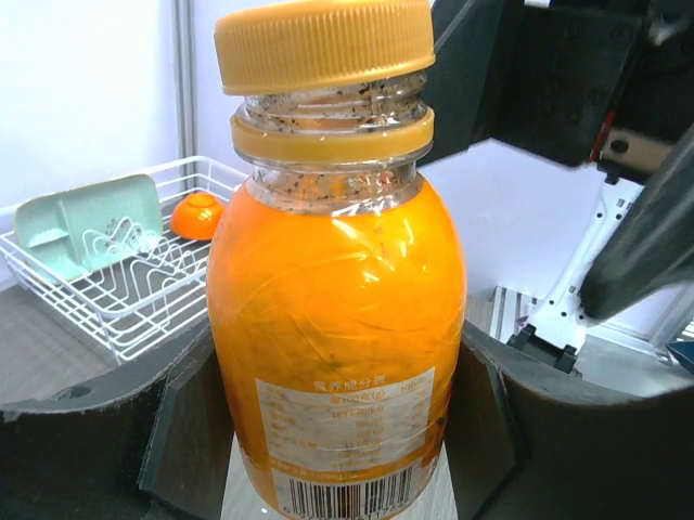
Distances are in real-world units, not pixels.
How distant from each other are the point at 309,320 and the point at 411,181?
1.39 inches

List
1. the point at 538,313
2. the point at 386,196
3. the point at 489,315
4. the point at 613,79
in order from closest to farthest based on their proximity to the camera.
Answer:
the point at 386,196 → the point at 613,79 → the point at 538,313 → the point at 489,315

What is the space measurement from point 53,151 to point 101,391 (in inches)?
30.33

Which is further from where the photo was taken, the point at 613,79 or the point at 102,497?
the point at 613,79

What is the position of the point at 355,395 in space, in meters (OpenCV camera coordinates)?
(0.001, 0.027, 0.086)

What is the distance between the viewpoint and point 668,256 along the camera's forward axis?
82mm

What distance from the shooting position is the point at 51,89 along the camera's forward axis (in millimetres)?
647

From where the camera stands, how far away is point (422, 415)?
0.319 ft

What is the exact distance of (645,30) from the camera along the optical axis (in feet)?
0.43

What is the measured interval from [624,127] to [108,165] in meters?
0.85

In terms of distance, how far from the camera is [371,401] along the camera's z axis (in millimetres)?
87

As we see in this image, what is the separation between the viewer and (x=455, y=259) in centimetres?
9.2

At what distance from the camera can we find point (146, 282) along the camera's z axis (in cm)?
68.3

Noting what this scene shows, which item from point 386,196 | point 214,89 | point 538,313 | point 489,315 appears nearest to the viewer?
point 386,196

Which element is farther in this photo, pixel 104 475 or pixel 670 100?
pixel 670 100

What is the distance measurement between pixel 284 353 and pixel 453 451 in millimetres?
59

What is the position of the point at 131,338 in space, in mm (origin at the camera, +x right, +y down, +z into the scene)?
(-298, 105, 582)

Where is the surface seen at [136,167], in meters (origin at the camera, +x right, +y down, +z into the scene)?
(-0.426, -0.191, 0.850)

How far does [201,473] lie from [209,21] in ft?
2.97

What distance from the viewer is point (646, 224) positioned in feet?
0.26

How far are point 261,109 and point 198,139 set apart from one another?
0.96 metres

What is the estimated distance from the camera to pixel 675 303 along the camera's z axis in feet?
2.38

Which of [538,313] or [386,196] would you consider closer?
[386,196]
